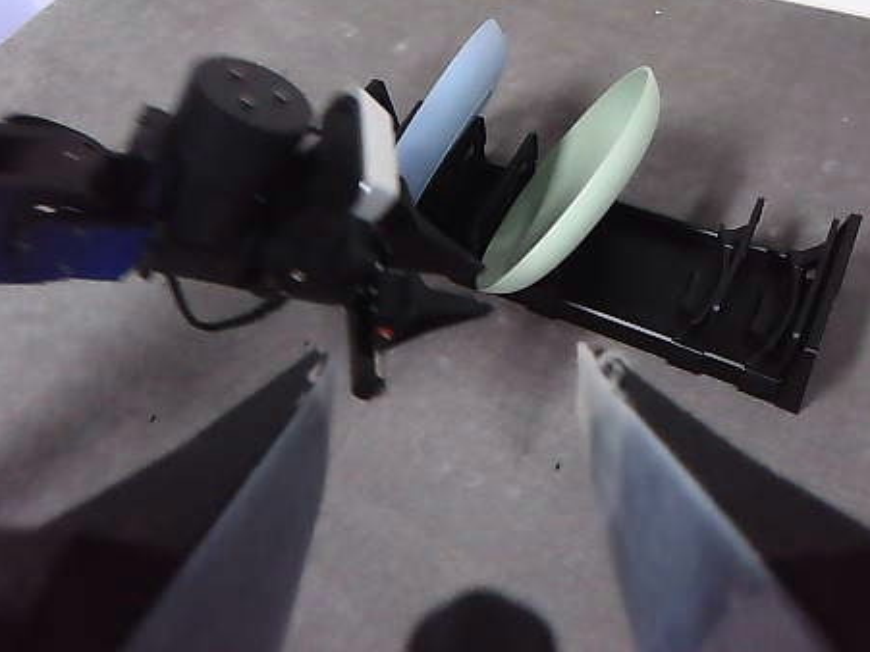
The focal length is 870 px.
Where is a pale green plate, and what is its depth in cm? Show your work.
Position in the image: (543, 244)
Opposite edges: (487, 291), (657, 86)
Apparent span = √((657 − 487)² + (291 − 86)²) = 266 px
Real span ≈ 17.0 cm
Depth = focal length × real span ÷ apparent span = 870 × 17.0 ÷ 266 = 55.6 cm
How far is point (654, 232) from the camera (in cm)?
68.4
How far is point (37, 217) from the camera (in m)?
0.379
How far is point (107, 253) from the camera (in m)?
0.410
